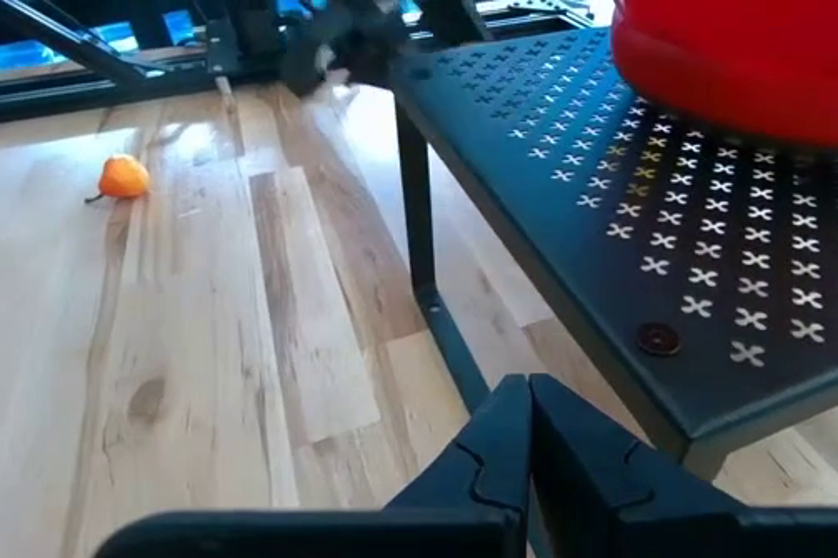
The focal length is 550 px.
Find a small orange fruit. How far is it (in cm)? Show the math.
Location: (124, 180)
Endpoints: (115, 155), (119, 197)
Span in pixels = √((119 - 115)² + (197 - 155)²) = 42 px
Physical span ≈ 3.1 cm
Depth = focal length · physical span / span in pixels = 550 · 3.1 / 42 = 40.6 cm
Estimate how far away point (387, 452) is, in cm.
24.9
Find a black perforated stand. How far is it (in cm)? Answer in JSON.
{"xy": [760, 277], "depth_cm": 12.7}
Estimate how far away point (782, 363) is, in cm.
10.8
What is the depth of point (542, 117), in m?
0.197
